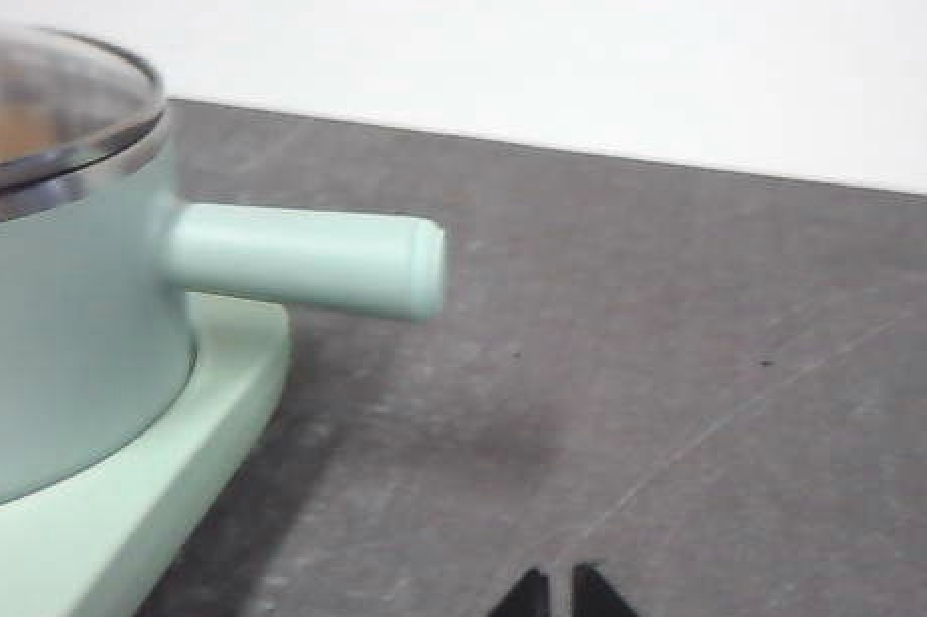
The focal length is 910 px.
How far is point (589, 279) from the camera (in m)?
0.530
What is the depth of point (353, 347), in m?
0.440
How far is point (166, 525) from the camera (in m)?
0.263
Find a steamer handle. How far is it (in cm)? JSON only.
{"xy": [309, 263], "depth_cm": 26.3}
